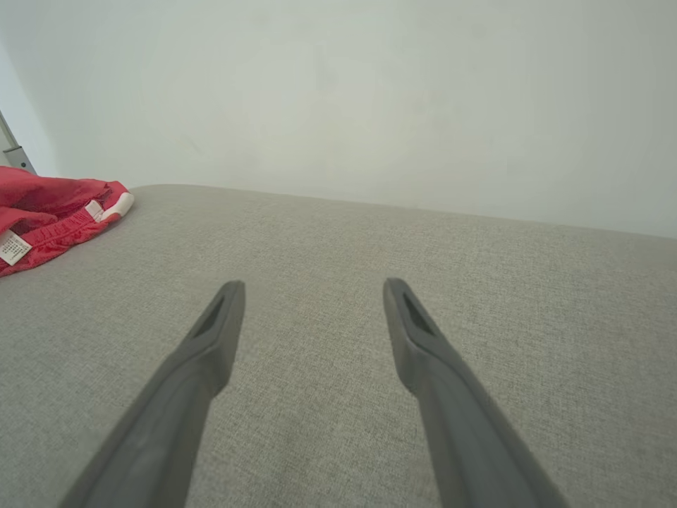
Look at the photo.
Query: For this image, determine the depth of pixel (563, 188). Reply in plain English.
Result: About 46.8 cm.
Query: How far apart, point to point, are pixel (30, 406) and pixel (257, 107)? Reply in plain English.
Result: Straight line: 55.3 cm.
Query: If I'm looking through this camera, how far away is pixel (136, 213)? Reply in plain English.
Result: Estimated at 45.1 cm.
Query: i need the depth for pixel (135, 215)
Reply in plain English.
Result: Close to 44.2 cm.
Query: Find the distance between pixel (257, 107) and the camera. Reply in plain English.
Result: About 62.1 cm.
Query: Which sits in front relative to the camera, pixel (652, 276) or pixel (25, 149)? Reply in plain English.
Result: Pixel (652, 276) is closest.
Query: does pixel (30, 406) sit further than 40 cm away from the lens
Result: No
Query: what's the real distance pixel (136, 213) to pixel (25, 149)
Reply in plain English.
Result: The distance is about 85.6 cm.
